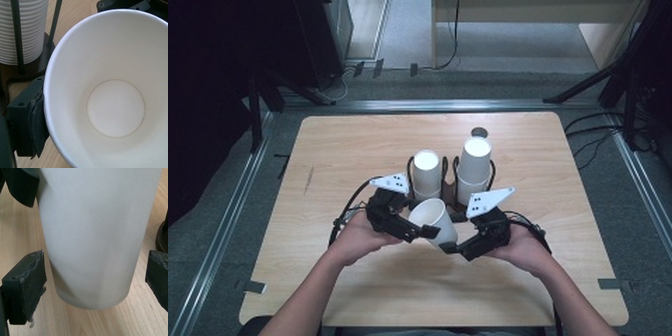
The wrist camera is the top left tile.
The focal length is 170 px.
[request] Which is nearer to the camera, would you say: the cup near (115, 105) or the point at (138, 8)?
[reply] cup near (115, 105)
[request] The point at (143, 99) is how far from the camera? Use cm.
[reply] 12.0
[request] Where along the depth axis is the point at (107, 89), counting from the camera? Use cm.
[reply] 13.4
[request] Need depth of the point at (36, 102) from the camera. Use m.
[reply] 0.076
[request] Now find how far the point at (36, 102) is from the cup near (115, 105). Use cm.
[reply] 7.0
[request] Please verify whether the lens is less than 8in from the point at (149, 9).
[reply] yes
